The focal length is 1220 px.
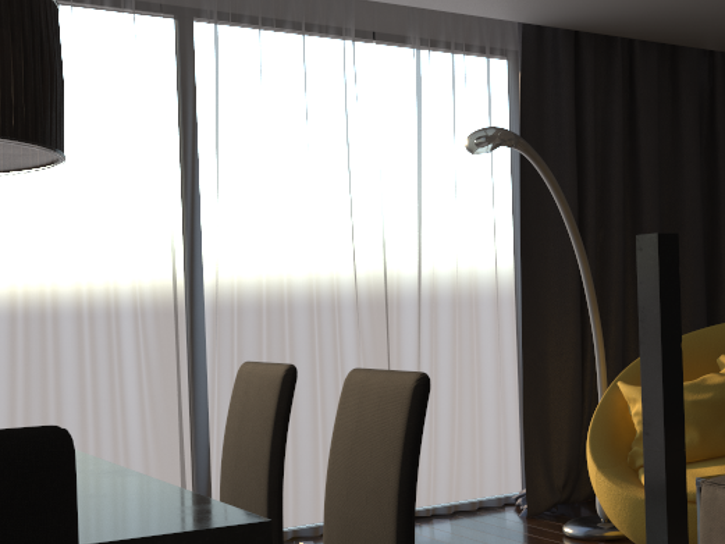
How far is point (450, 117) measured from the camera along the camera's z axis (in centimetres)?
644

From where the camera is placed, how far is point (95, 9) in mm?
5565

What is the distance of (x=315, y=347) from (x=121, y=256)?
1.00 m

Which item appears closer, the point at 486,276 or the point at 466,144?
the point at 466,144

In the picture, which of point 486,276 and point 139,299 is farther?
point 486,276

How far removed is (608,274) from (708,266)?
0.84m

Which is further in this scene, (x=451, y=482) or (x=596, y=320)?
(x=451, y=482)

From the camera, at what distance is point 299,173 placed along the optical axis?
6.00 meters

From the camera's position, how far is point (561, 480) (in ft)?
20.5

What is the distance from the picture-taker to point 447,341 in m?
6.40

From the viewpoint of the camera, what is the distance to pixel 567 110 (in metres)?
6.36

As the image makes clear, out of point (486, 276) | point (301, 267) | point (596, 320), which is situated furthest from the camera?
point (486, 276)

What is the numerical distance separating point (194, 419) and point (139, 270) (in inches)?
28.1

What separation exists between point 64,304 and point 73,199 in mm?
444

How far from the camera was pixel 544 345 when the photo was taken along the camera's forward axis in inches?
248

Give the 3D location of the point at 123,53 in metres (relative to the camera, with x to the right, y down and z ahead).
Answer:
(-1.02, -0.94, 5.59)

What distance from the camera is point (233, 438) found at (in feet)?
10.7

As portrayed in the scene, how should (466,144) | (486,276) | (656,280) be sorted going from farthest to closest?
(486,276)
(466,144)
(656,280)

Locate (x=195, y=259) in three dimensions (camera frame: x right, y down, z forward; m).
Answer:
(-0.75, -0.05, 5.79)

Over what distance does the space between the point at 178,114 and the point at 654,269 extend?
10.2ft

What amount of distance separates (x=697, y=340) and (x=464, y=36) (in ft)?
7.14

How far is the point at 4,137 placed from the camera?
7.60ft

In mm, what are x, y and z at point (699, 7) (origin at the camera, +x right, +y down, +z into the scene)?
(1620, -1283, 5799)
